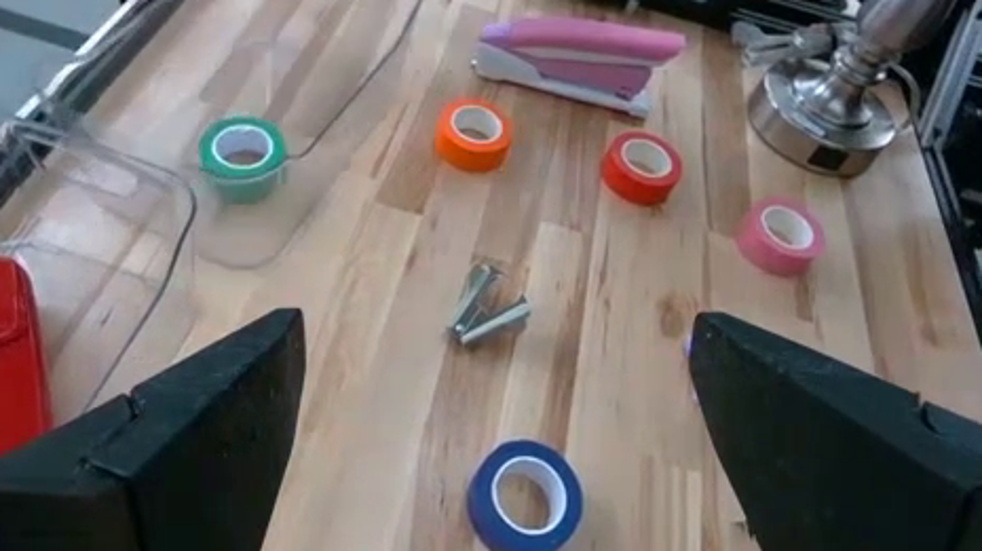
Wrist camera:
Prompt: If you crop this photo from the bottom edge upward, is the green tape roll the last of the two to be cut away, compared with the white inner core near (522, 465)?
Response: yes

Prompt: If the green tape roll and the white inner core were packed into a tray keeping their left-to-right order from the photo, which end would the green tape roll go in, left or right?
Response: left

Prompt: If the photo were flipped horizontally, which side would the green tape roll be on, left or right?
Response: right

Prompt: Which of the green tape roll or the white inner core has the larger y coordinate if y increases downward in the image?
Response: the white inner core

